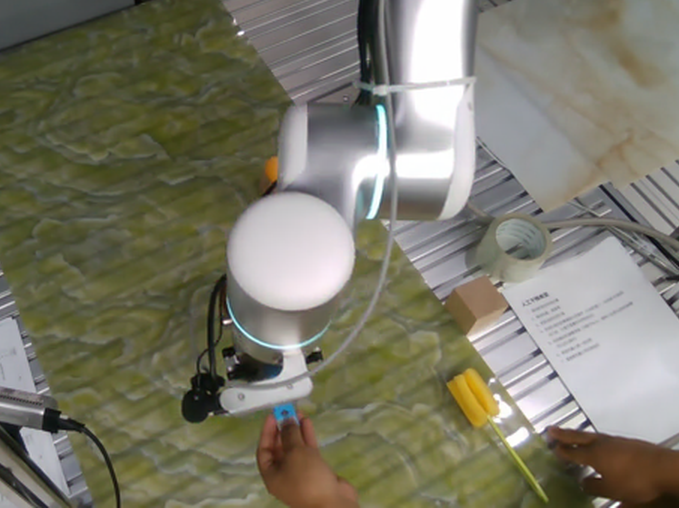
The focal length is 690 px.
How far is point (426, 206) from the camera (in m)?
0.59
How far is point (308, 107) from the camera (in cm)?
59.5
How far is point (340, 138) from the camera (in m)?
0.57
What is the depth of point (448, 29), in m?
0.56
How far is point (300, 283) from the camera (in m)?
0.47
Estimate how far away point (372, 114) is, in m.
0.59
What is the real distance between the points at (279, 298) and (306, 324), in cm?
6.8
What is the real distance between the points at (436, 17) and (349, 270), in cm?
22.8
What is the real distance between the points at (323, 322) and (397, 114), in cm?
18.4
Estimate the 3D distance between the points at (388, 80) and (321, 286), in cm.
20.9
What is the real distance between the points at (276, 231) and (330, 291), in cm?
5.7
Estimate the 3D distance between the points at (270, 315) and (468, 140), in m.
0.22
